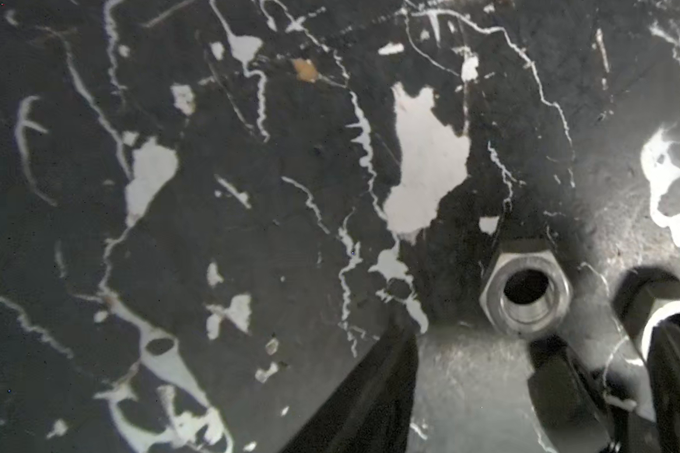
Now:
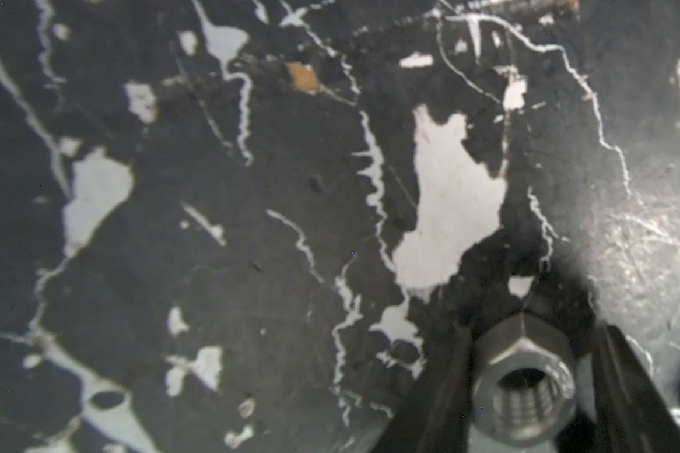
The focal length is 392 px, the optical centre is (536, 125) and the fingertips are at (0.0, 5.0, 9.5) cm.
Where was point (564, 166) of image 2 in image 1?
[515, 122]
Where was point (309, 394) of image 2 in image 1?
[323, 331]
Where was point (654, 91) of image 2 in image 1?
[580, 56]
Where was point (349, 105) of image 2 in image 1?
[341, 88]
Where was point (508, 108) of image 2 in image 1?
[465, 80]
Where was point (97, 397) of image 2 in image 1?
[152, 344]
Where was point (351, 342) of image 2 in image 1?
[354, 283]
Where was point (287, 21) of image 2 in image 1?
[291, 27]
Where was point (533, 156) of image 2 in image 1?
[489, 116]
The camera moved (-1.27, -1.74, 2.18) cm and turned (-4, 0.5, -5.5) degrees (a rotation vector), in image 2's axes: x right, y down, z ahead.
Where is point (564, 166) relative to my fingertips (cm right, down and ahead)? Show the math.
Same point in image 1: (515, 122)
Lens distortion: small
Corrected for the turn = (515, 122) rotated by (4, -0.5, 5.5) degrees = (513, 92)
Parallax in y = 92 - 166 = -74 px
Pixels from centre = 92 - 125 = -33 px
Depth = (focal length * move down - pixels from centre * move ahead) / parallax = (392 * (-1.74) - (-33) * 2.18) / (-74) = (-682.08 - (-71.94)) / (-74) = -610.14 / (-74) = 8.2 cm
Right of the camera = (x - centre x) * depth / focal length = (564 - 536) * 8.2 / 392 = 0.6 cm
Down from the camera = (y - centre y) * depth / focal length = (166 - 125) * 8.2 / 392 = 0.9 cm
From the fingertips = (right, down, depth) - fingertips = (0.6, 0.9, 8.2) - (0.0, 5.0, 9.5) = (0.6, -4.1, -1.3) cm
Between the fingers? no
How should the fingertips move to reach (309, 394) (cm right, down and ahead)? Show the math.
Same point in image 1: (323, 331)
Lens distortion: small
Corrected for the turn = (323, 331) rotated by (4, -0.5, 5.5) degrees = (308, 278)
Parallax in y = 278 - 394 = -116 px
Pixels from centre = 278 - 125 = 153 px
Depth = (focal length * move down - pixels from centre * move ahead) / parallax = (392 * (-1.74) - 153 * 2.18) / (-116) = (-682.08 - 333.54) / (-116) = -1015.62 / (-116) = 8.8 cm
Right of the camera ≈ -5.1 cm
Down from the camera ≈ 5.7 cm
From the fingertips = (right, down, depth) - fingertips = (-5.1, 5.7, 8.8) - (0.0, 5.0, 9.5) = (-5.1, 0.7, -0.7) cm
Between the fingers? no
